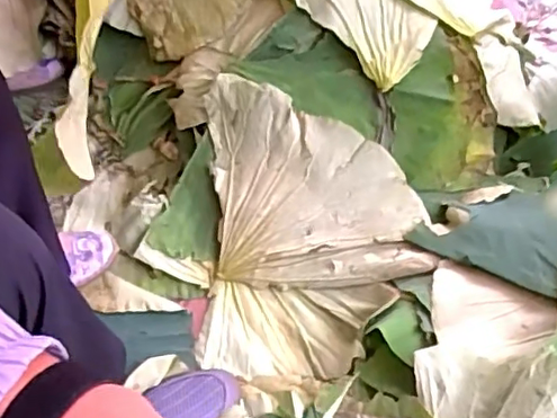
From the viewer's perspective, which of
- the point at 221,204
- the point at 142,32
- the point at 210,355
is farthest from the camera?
the point at 142,32

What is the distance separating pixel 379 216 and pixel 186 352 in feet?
1.113

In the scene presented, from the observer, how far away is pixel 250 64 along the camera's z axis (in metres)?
1.029

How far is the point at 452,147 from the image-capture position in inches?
40.99

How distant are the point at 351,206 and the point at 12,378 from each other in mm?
746

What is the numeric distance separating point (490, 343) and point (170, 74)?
2.121ft

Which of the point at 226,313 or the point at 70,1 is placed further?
the point at 70,1

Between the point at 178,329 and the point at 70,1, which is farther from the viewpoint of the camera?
the point at 70,1

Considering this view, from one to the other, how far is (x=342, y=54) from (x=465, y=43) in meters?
0.206

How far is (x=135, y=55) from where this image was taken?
1181 millimetres

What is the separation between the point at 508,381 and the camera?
2.446ft

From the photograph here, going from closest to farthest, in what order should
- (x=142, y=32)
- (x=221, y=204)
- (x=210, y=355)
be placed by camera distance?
(x=210, y=355) → (x=221, y=204) → (x=142, y=32)

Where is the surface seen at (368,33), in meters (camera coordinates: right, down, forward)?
(0.137, -0.265, 1.019)

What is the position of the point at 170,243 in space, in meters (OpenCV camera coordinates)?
(-0.160, 0.052, 0.984)

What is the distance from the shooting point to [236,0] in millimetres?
1115

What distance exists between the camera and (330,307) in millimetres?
933

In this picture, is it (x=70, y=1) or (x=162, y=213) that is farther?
(x=70, y=1)

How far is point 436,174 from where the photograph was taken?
3.411 feet

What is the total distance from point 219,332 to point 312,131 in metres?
0.331

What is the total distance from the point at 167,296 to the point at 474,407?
1.477ft

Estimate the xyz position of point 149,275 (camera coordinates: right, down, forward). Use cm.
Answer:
(-18.9, 9.8, 97.3)

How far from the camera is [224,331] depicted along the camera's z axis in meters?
0.927

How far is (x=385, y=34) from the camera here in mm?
1015
